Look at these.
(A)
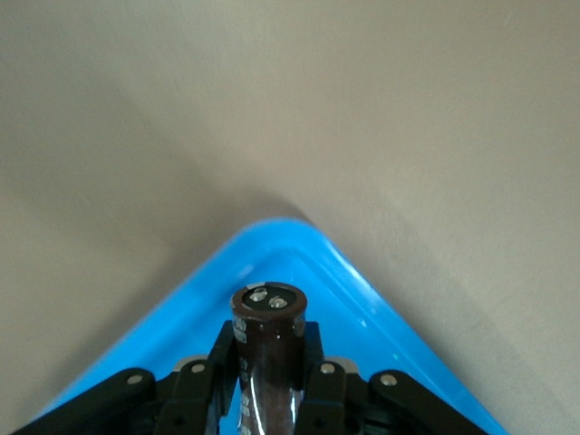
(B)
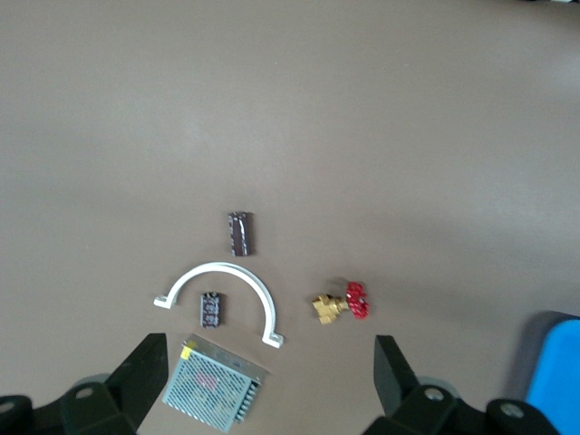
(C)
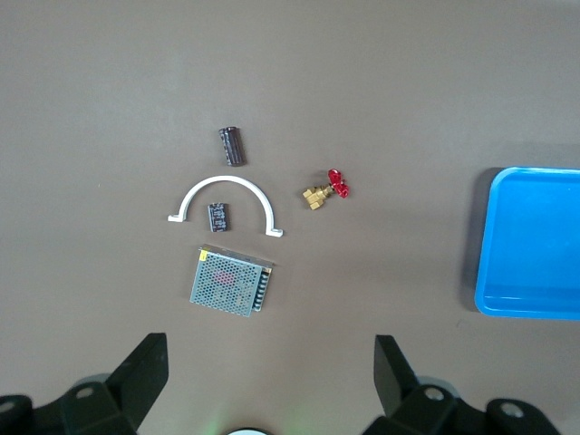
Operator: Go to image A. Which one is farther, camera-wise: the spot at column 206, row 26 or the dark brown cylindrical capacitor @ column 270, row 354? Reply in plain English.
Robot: Of the two, the spot at column 206, row 26 and the dark brown cylindrical capacitor @ column 270, row 354, the farther is the spot at column 206, row 26.
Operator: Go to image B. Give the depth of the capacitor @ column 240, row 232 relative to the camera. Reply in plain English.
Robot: The z-distance from the camera to the capacitor @ column 240, row 232 is 19.5 inches.
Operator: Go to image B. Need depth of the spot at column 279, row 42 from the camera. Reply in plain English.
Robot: The camera is separated from the spot at column 279, row 42 by 19.0 inches.
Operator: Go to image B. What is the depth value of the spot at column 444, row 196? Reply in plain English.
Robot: From the look of it, the spot at column 444, row 196 is 19.0 inches from the camera.
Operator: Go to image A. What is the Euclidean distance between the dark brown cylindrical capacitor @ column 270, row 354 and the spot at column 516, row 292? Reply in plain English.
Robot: Measured in 3D, the distance from the dark brown cylindrical capacitor @ column 270, row 354 to the spot at column 516, row 292 is 7.5 inches.
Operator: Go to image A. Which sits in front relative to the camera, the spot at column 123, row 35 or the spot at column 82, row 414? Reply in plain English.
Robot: Between the spot at column 123, row 35 and the spot at column 82, row 414, the lens is nearest to the spot at column 82, row 414.
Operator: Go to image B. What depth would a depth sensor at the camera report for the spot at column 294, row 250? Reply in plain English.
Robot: The spot at column 294, row 250 has a depth from the camera of 20.3 inches.
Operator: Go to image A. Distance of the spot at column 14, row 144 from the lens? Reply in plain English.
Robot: Seen from the camera, the spot at column 14, row 144 lies at a depth of 8.1 inches.
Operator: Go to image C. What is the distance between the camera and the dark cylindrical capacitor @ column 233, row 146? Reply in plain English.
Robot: Relative to the camera, the dark cylindrical capacitor @ column 233, row 146 sits at a depth of 23.0 inches.
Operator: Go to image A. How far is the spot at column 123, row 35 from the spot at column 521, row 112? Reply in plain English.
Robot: Between the spot at column 123, row 35 and the spot at column 521, row 112, the distance is 9.3 inches.
